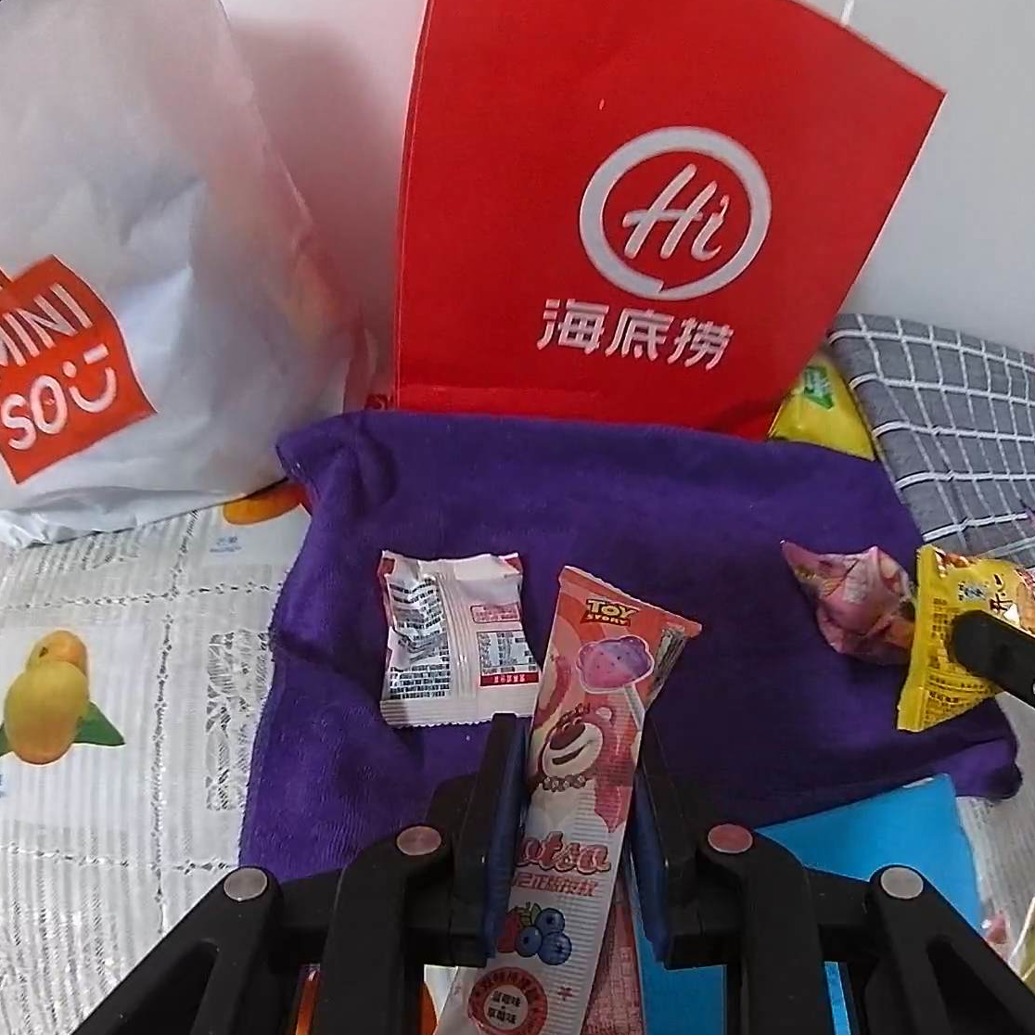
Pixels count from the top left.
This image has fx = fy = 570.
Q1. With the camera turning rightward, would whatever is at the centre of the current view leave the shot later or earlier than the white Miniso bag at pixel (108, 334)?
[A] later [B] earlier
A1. [A]

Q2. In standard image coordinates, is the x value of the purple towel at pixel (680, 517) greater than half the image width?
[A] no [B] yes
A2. [B]

